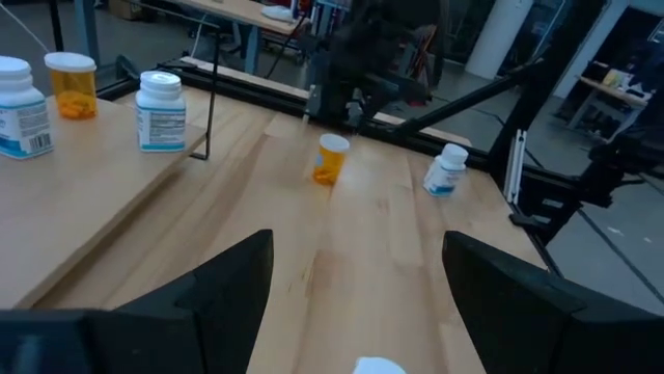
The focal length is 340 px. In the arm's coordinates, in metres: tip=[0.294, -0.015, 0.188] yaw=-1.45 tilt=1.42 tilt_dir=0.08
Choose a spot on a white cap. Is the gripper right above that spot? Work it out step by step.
White cap: pixel (63, 61)
Spot straight below the gripper: below the picture
Offset right in the picture ≈ -0.305 m
Offset up in the picture ≈ 0.306 m
Picture right, in the arm's axes = (cos(yaw), sin(yaw)) = (cos(-1.45), sin(-1.45)) = (0.121, -0.993)
Picture up, in the arm's axes = (-sin(yaw), cos(yaw)) = (0.993, 0.121)
Move = offset right * picture right + offset up * picture up = -0.305 * (0.121, -0.993) + 0.306 * (0.993, 0.121) = (0.267, 0.340) m
Target = tip + move = (0.294, -0.015) + (0.267, 0.340) = (0.561, 0.325) m
Length of the move = sqrt(0.267^2 + 0.340^2) = 0.432 m
Lined up (within 0.02 m)? 0.432 >= 0.02, so no
